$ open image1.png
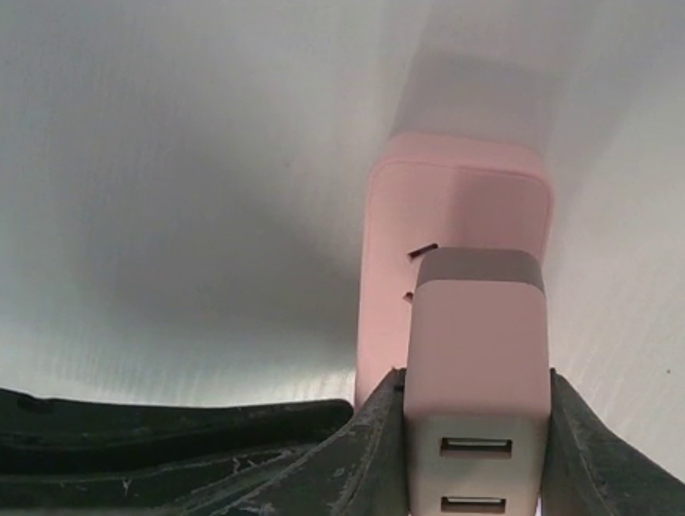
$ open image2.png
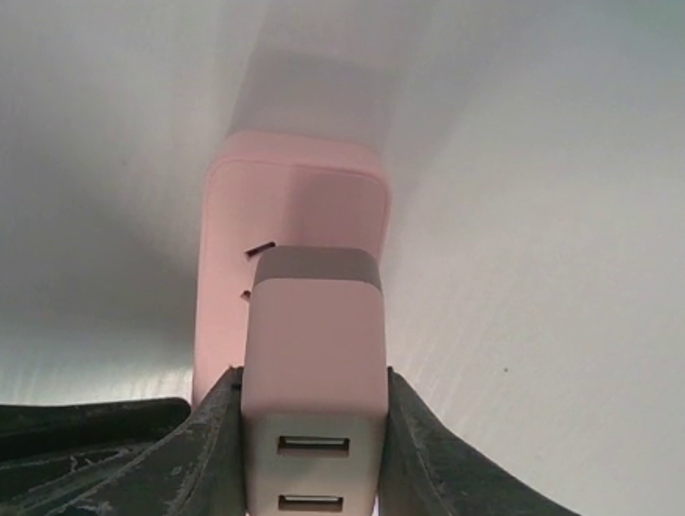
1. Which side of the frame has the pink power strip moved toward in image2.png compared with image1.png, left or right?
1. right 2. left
2
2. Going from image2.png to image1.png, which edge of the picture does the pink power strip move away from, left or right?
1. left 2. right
1
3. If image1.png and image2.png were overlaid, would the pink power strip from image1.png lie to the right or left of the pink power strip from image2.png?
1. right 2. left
1
